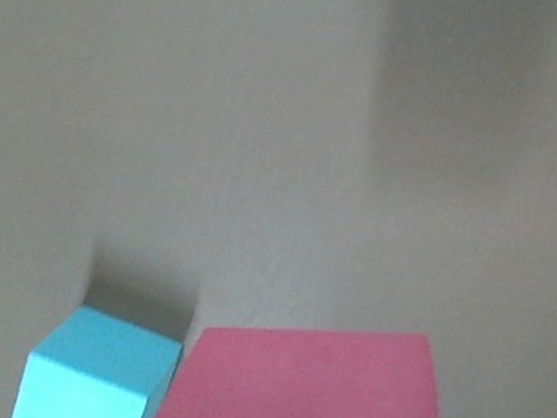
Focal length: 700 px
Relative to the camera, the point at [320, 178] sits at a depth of 35.0 centimetres.
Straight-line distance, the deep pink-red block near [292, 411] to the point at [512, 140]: 22.8 centimetres.
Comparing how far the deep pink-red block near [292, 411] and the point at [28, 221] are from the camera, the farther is the point at [28, 221].
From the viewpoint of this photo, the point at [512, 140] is 33.0 centimetres away.
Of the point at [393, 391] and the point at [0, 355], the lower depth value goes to the point at [393, 391].
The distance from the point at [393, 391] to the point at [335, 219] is 20.3 centimetres.
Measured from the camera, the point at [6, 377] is 40.7 centimetres away.
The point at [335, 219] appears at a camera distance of 35.4 centimetres.
